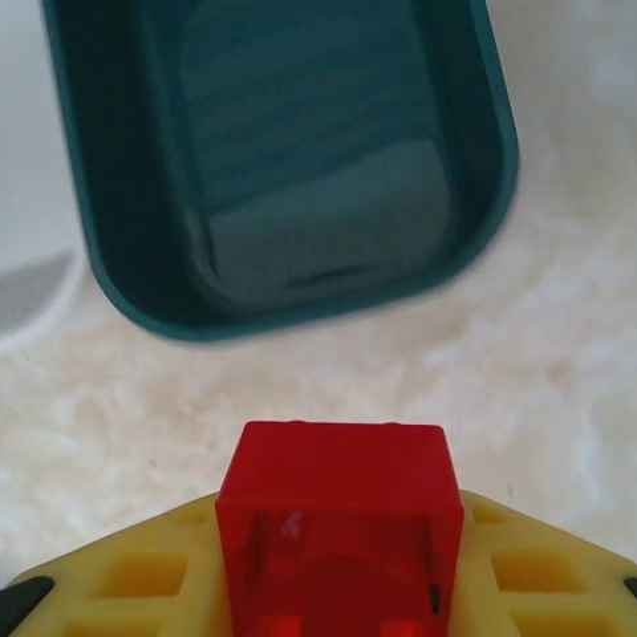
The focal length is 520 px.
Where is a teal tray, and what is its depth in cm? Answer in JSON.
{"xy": [288, 162], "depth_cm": 25.6}
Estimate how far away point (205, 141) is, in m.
0.264
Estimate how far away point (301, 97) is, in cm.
25.7
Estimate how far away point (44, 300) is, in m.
0.276
